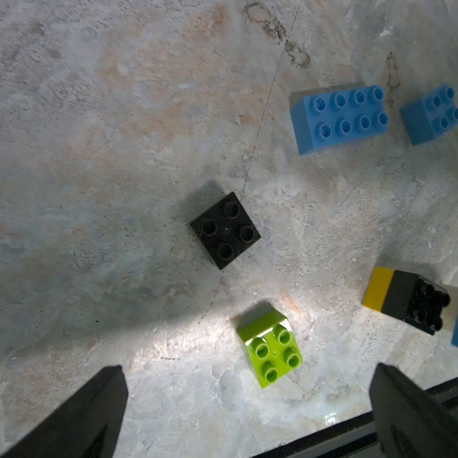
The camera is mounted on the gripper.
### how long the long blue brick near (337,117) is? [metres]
It's about 0.067 m long.

